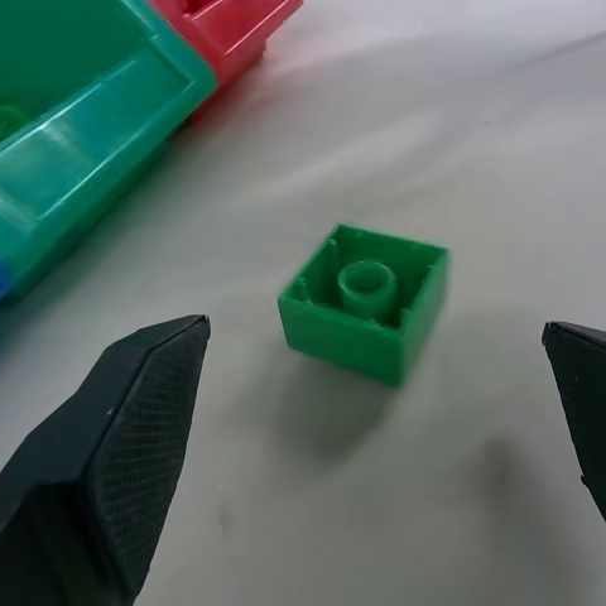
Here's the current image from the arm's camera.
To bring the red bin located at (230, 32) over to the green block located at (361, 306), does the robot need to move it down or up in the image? Down
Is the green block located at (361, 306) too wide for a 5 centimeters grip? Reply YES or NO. NO
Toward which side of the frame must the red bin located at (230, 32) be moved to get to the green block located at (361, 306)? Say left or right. Right
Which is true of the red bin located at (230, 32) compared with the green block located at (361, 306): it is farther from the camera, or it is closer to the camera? Farther
